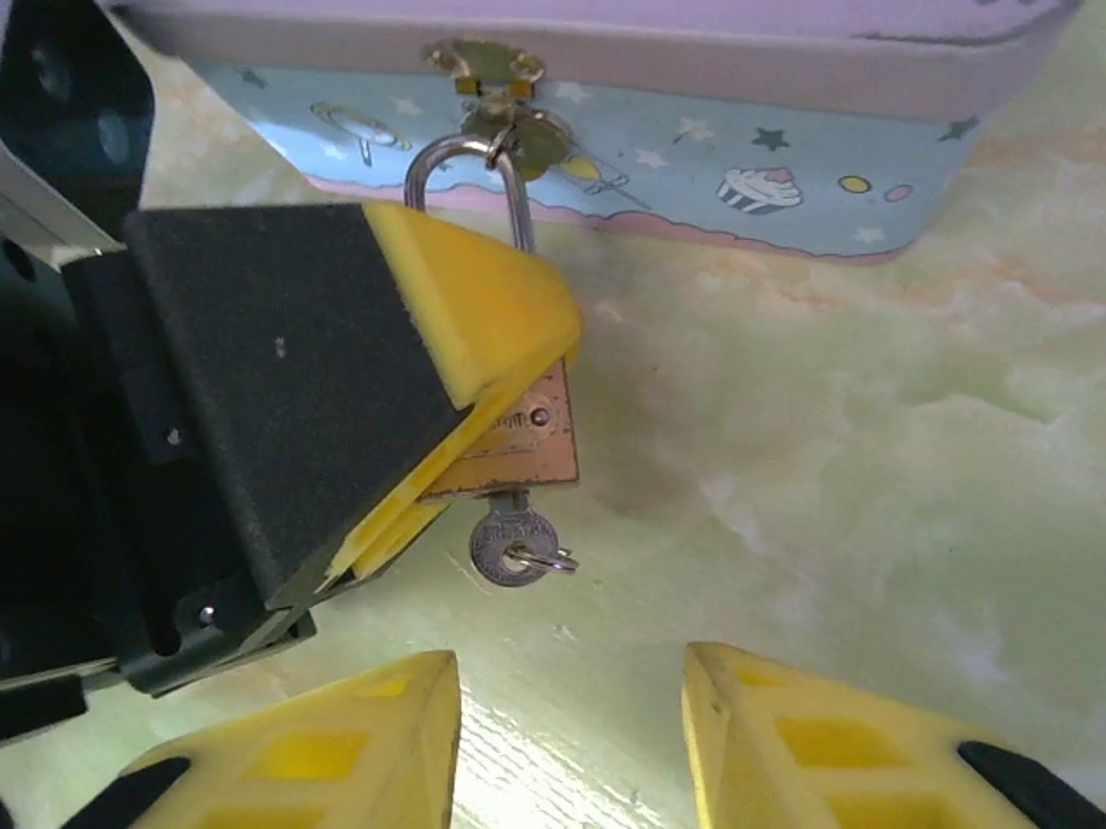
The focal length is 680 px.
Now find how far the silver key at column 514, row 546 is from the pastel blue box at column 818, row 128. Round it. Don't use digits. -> nine centimetres
